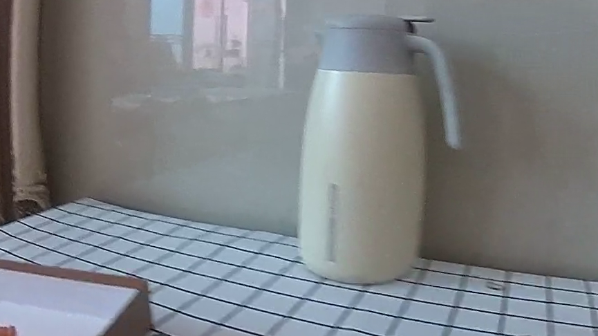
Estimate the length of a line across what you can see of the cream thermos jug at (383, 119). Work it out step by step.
Actual span ≈ 27.0 cm
Edge pixels: (357, 283), (400, 19)
Span in pixels = √((400 − 357)² + (283 − 19)²) = 267 px
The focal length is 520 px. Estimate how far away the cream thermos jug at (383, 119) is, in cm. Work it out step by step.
Depth = focal length × actual span ÷ span in pixels = 520 × 27.0 ÷ 267 = 52.6 cm
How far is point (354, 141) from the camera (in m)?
0.50
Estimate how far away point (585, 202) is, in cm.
54.8
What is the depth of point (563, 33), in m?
0.51
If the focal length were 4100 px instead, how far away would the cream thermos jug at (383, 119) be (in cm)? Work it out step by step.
Depth = focal length × actual span ÷ span in pixels = 4100 × 27.0 ÷ 267 = 414.6 cm
